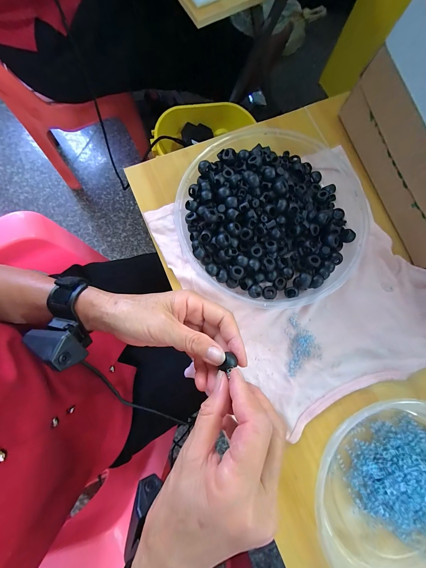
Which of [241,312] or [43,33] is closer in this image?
[241,312]

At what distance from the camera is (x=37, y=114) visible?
1.894 ft

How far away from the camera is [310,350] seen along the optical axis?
0.284m

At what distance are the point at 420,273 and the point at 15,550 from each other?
1.647ft

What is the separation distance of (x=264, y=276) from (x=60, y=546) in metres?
0.417

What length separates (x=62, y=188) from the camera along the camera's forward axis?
2.838ft

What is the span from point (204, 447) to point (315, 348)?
18.9 centimetres

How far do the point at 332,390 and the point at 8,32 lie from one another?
2.673 ft

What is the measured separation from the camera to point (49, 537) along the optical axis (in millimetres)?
209

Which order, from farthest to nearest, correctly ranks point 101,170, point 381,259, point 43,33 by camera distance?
point 101,170 → point 43,33 → point 381,259

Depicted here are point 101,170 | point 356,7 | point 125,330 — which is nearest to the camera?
point 125,330

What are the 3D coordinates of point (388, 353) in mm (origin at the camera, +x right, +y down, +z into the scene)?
(220, 87, 285)

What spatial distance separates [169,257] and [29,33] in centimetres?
54.1

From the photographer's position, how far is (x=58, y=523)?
0.719 feet

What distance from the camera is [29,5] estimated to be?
1.315 feet

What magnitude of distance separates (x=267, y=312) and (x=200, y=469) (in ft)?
0.600

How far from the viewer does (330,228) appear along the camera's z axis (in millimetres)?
291

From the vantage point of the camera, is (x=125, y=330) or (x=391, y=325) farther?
(x=391, y=325)

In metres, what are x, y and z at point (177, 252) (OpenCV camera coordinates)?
(-0.047, -0.043, 0.304)

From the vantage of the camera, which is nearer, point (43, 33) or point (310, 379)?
point (310, 379)

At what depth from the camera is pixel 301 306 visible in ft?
0.955

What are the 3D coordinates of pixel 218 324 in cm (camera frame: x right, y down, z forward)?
(0.6, 3.8, 21.4)

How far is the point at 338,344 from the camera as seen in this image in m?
0.289
